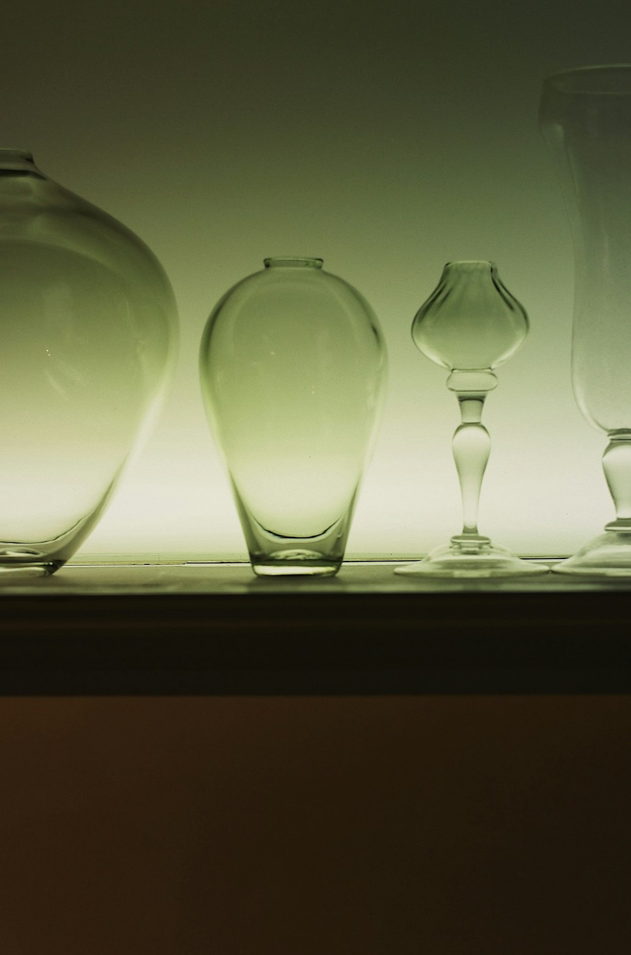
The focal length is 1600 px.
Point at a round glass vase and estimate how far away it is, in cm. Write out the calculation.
Pixel: (294, 408)
Opposite edges: (291, 257), (297, 572)
Size in pixels = √((297 − 291)² + (572 − 257)²) = 315 px
True size ≈ 23.3 cm
Distance from the camera = focal length × true size / size in pixels = 1600 × 23.3 / 315 = 118.3 cm
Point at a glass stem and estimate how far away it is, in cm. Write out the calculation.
Pixel: (471, 458)
Opposite edges: (471, 397), (471, 535)
Size in pixels = 535 − 397 = 138 px
True size ≈ 10.7 cm
Distance from the camera = focal length × true size / size in pixels = 1600 × 10.7 / 138 = 124.1 cm
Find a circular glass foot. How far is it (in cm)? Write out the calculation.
Pixel: (471, 563)
Opposite edges: (394, 568), (547, 568)
Size in pixels = 547 − 394 = 153 px
True size ≈ 11.6 cm
Distance from the camera = focal length × true size / size in pixels = 1600 × 11.6 / 153 = 121.3 cm
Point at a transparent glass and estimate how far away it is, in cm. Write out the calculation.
Pixel: (470, 359)
Opposite edges: (470, 262), (470, 574)
Size in pixels = 574 − 262 = 312 px
True size ≈ 23.9 cm
Distance from the camera = focal length × true size / size in pixels = 1600 × 23.9 / 312 = 122.6 cm
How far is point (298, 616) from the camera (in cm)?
102.2
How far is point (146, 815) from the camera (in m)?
1.40
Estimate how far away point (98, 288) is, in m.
1.19
